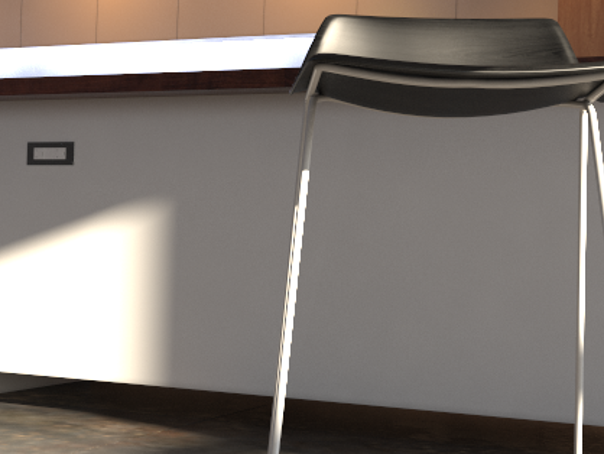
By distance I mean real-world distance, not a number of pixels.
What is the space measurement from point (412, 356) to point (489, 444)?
37cm

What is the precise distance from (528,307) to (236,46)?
381cm

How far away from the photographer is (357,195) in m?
3.31

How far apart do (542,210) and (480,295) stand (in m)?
0.26

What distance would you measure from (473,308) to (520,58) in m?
1.53

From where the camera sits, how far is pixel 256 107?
343cm

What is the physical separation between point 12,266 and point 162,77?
0.77 m

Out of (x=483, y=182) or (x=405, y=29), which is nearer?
(x=405, y=29)

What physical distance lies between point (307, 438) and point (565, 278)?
2.63ft

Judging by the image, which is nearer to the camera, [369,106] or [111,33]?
[369,106]

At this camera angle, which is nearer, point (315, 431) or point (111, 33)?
point (315, 431)

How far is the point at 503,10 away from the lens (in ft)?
19.3

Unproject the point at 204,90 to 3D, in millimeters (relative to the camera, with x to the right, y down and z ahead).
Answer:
(-259, -360, 3369)

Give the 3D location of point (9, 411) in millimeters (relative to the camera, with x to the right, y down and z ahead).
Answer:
(-850, 536, 3668)

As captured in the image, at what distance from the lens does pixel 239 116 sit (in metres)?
3.45

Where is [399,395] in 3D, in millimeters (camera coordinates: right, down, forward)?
(245, 425, 3260)

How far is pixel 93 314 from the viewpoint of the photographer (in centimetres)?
361

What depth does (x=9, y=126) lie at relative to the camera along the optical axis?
3.74 meters

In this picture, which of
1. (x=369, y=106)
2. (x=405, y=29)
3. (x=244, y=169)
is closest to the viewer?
(x=369, y=106)

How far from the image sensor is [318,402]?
4168 mm

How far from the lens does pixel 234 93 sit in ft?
11.2

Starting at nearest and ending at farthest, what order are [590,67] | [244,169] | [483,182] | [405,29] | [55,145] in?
[590,67] < [405,29] < [483,182] < [244,169] < [55,145]

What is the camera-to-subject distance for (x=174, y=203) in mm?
3519
